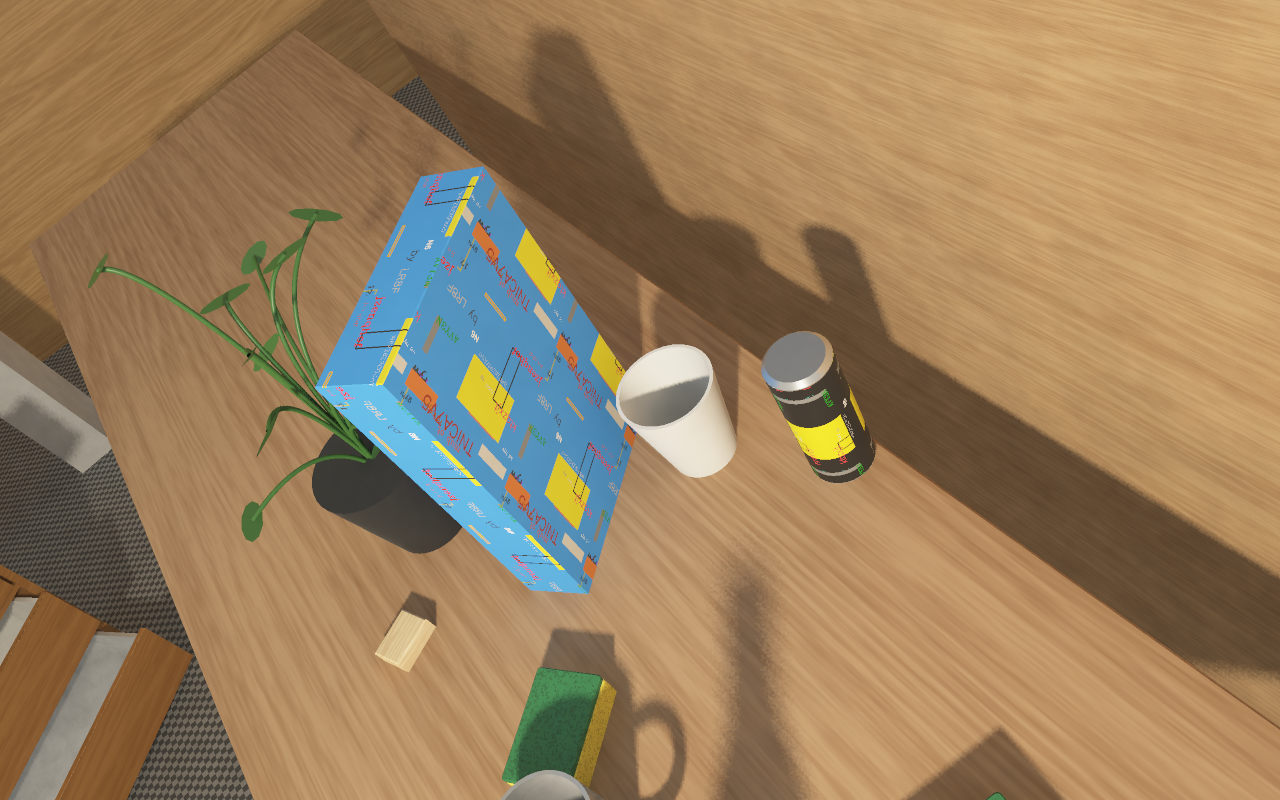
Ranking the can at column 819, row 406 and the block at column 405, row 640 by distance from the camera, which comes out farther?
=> block
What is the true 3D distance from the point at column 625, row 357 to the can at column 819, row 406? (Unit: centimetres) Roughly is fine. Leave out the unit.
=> 30
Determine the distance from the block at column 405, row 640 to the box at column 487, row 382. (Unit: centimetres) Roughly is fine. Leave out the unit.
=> 27
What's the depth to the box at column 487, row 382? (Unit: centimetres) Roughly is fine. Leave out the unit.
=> 75
